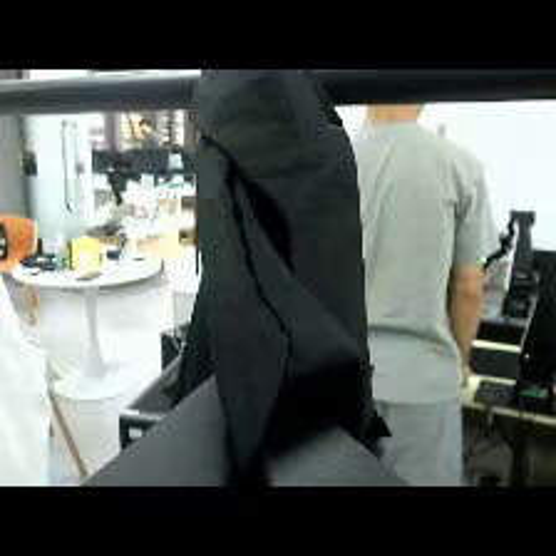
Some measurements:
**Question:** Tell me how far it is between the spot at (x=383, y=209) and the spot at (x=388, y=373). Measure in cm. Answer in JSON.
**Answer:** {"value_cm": 38.1}

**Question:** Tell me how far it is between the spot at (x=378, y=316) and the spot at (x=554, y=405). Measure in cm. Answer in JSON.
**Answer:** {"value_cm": 54.6}

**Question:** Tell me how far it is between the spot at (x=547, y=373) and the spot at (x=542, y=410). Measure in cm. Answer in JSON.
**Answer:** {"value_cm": 9.9}

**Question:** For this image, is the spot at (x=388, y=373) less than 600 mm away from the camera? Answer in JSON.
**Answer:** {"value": false}

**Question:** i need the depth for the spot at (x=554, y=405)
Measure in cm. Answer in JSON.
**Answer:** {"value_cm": 145.5}

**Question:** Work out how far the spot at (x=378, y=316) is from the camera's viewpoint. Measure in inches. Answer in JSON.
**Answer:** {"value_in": 52.2}

